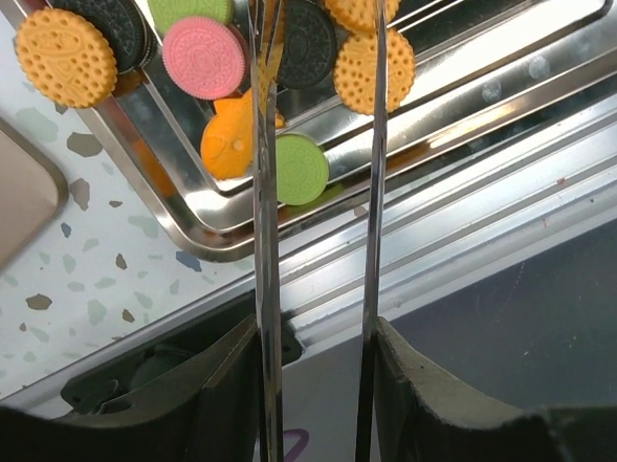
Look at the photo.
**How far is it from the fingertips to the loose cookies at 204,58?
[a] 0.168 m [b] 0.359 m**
a

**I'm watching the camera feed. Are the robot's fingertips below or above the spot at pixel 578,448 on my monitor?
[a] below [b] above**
b

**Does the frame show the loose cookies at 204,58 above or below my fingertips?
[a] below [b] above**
b

